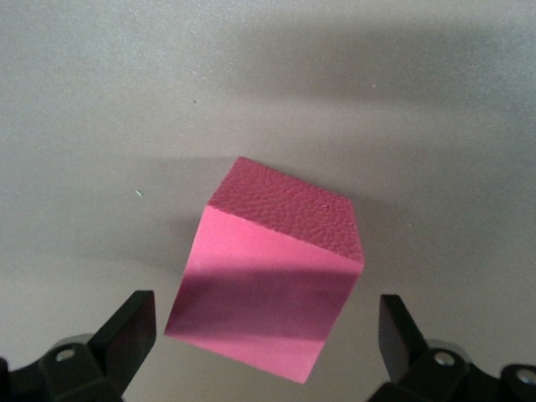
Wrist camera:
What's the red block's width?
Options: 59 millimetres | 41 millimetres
59 millimetres
